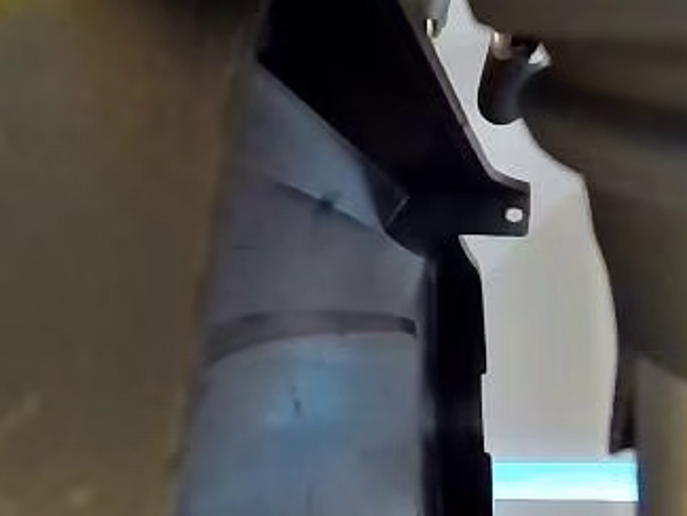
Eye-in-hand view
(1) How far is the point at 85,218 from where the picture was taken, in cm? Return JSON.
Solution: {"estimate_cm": 6.2}
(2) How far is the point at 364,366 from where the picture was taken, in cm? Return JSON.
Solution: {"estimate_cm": 18.7}
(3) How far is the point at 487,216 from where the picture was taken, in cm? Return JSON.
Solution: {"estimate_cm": 19.8}
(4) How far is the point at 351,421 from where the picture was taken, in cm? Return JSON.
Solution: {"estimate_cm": 18.1}
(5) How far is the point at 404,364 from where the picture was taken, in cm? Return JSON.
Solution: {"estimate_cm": 20.8}
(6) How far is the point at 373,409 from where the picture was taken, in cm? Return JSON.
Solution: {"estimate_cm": 19.1}
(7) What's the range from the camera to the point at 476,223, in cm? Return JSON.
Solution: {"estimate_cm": 20.0}
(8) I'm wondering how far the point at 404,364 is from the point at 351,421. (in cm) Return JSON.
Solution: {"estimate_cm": 3.4}
